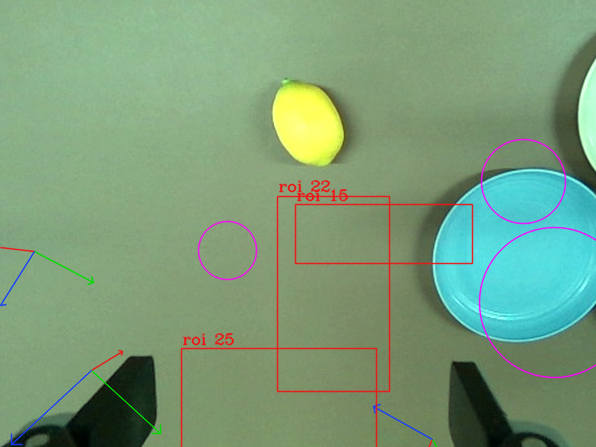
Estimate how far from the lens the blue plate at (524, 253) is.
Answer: 21.3 inches
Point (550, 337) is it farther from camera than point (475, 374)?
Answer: Yes
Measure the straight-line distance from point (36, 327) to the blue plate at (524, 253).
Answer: 22.5 inches
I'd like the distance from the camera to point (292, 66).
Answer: 20.2 inches
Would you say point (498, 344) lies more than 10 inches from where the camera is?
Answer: Yes
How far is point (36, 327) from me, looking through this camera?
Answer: 24.4 inches
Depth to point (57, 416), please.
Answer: 25.7 inches
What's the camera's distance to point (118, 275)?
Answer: 23.4 inches
